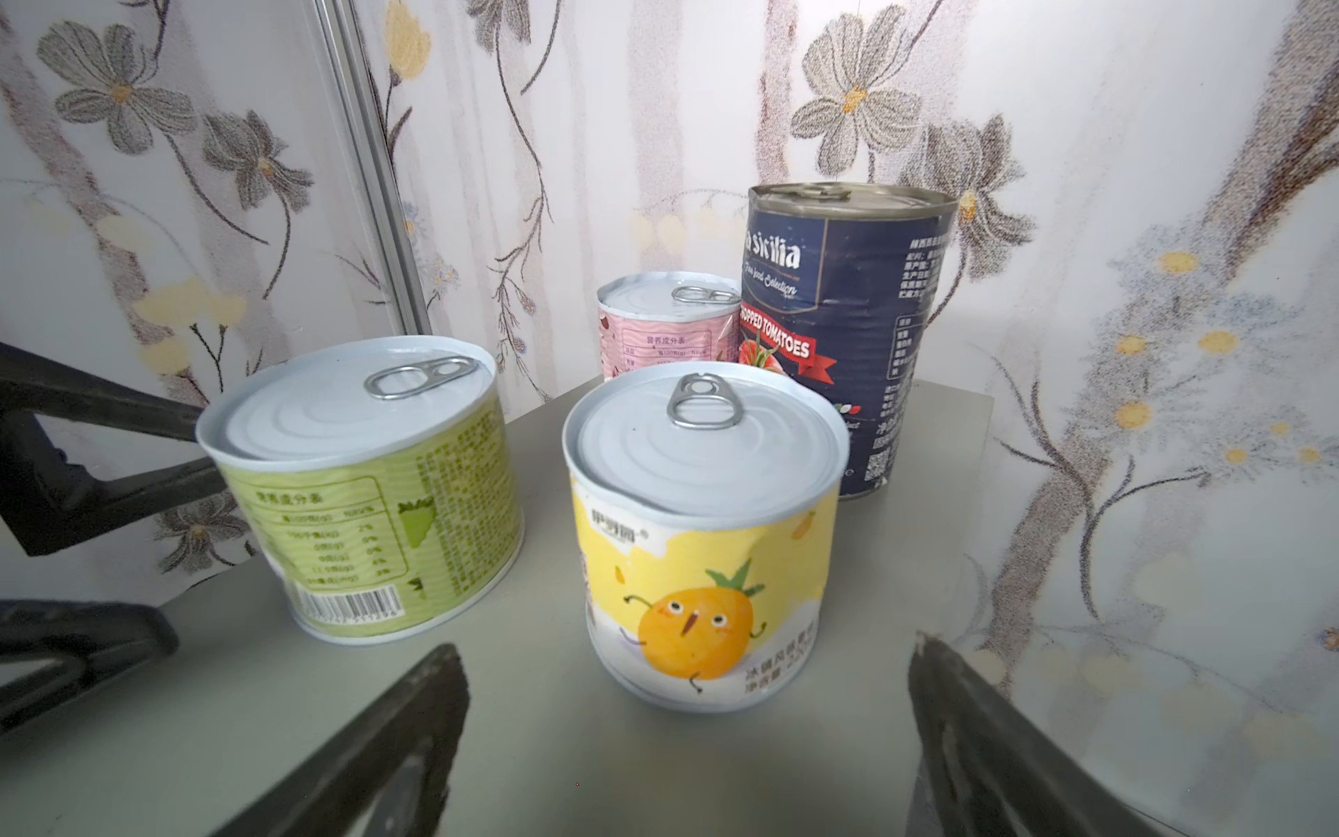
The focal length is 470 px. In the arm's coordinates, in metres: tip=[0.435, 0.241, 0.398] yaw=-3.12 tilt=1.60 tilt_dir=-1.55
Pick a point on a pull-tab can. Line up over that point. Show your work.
Pull-tab can: at (704, 451)
Going straight down, the gripper lands at: (683, 787)
Error right in the image ≈ 0.006 m
Error up in the image ≈ 0.041 m
Image right, in the arm's axes = (cos(yaw), sin(yaw)) = (cos(-3.12), sin(-3.12)) = (-1.000, -0.022)
Image up, in the arm's axes = (-sin(yaw), cos(yaw)) = (0.022, -1.000)
Move = error right · image right + error up · image up = 0.006 · (-1.000, -0.022) + 0.041 · (0.022, -1.000) = (-0.005, -0.041) m
New position = tip + move = (0.435, 0.241) + (-0.005, -0.041) = (0.430, 0.200) m
Distance to move = √((-0.005)² + (-0.041)²) = 0.041 m
Already lined up (within 0.02 m)? 0.041 ≥ 0.02, so no
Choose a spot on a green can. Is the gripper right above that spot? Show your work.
Green can: at (356, 443)
Going straight down, the gripper lands at: (683, 787)
Error right in the image ≈ -0.083 m
Error up in the image ≈ 0.042 m
Image right, in the arm's axes = (cos(yaw), sin(yaw)) = (cos(-3.12), sin(-3.12)) = (-1.000, -0.022)
Image up, in the arm's axes = (-sin(yaw), cos(yaw)) = (0.022, -1.000)
Move = error right · image right + error up · image up = -0.083 · (-1.000, -0.022) + 0.042 · (0.022, -1.000) = (0.084, -0.040) m
New position = tip + move = (0.435, 0.241) + (0.084, -0.040) = (0.519, 0.201) m
Distance to move = √(0.084² + (-0.040)²) = 0.093 m
Lined up (within 0.02 m)? 0.093 ≥ 0.02, so no
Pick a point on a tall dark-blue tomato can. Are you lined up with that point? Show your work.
Tall dark-blue tomato can: at (844, 245)
Going straight down, the gripper lands at: (683, 787)
Error right in the image ≈ 0.052 m
Error up in the image ≈ 0.092 m
Image right, in the arm's axes = (cos(yaw), sin(yaw)) = (cos(-3.12), sin(-3.12)) = (-1.000, -0.022)
Image up, in the arm's axes = (-sin(yaw), cos(yaw)) = (0.022, -1.000)
Move = error right · image right + error up · image up = 0.052 · (-1.000, -0.022) + 0.092 · (0.022, -1.000) = (-0.050, -0.093) m
New position = tip + move = (0.435, 0.241) + (-0.050, -0.093) = (0.385, 0.148) m
Distance to move = √((-0.050)² + (-0.093)²) = 0.106 m
Lined up (within 0.02 m)? 0.106 ≥ 0.02, so no
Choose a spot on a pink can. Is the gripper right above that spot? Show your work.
Pink can: at (667, 315)
Going straight down, the gripper lands at: (683, 787)
Error right in the image ≈ -0.007 m
Error up in the image ≈ 0.141 m
Image right, in the arm's axes = (cos(yaw), sin(yaw)) = (cos(-3.12), sin(-3.12)) = (-1.000, -0.022)
Image up, in the arm's axes = (-sin(yaw), cos(yaw)) = (0.022, -1.000)
Move = error right · image right + error up · image up = -0.007 · (-1.000, -0.022) + 0.141 · (0.022, -1.000) = (0.010, -0.141) m
New position = tip + move = (0.435, 0.241) + (0.010, -0.141) = (0.445, 0.100) m
Distance to move = √(0.010² + (-0.141)²) = 0.141 m
Lined up (within 0.02 m)? 0.141 ≥ 0.02, so no
